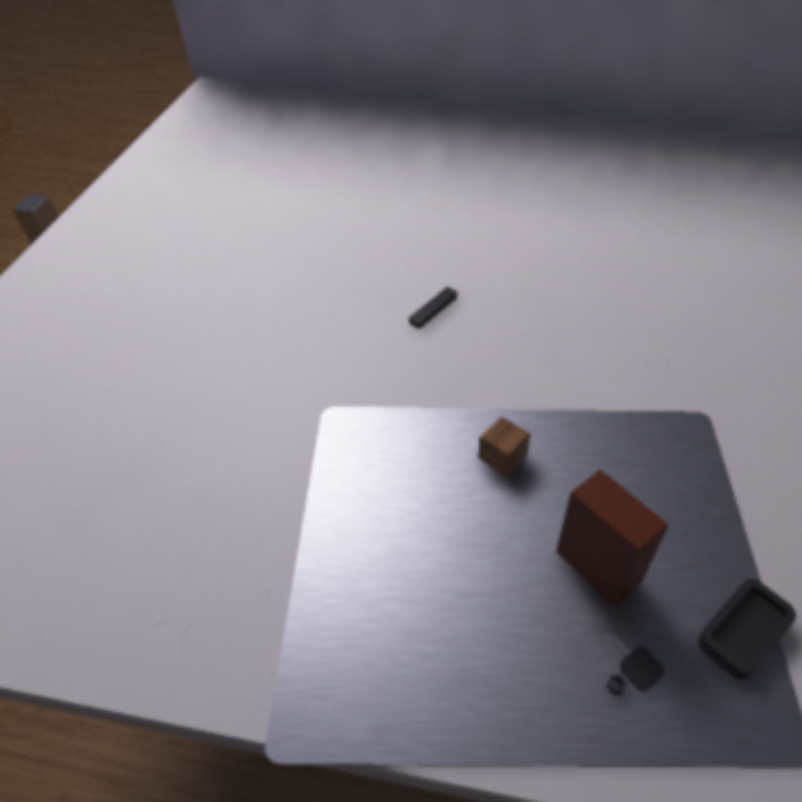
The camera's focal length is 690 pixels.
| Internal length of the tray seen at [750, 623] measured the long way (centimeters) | 6 |
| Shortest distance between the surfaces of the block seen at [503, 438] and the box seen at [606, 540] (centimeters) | 9 |
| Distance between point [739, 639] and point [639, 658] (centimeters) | 8 |
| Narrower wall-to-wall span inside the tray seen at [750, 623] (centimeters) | 3 |
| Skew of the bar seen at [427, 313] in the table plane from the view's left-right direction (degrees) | 49 |
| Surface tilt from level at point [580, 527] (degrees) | 90 |
